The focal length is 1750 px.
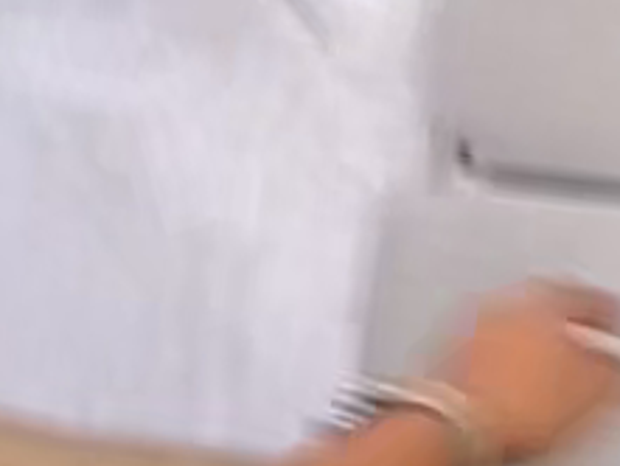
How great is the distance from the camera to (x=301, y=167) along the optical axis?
1392mm

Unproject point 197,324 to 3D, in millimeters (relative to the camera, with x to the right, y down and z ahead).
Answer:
(-89, 73, 1394)

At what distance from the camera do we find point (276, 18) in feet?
4.646

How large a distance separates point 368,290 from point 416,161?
109 millimetres

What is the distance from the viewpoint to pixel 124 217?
1.416m

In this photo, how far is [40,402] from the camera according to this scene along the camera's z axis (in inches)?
55.07

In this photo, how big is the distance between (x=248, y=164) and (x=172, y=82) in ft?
0.306

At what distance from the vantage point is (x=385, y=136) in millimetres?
1375

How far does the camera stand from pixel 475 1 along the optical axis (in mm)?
1381

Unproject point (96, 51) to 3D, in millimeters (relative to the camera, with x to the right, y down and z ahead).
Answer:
(-172, -146, 1442)

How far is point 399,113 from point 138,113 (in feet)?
0.704

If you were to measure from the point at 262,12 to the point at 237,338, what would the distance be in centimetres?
26.3

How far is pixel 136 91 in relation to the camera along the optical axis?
1.431 metres

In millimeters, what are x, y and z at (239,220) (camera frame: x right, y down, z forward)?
(-55, -10, 1397)

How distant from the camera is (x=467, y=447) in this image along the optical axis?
1.991 feet

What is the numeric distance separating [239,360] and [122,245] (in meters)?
0.135

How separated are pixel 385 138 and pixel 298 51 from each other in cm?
10.3

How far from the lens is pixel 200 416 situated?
1.377m
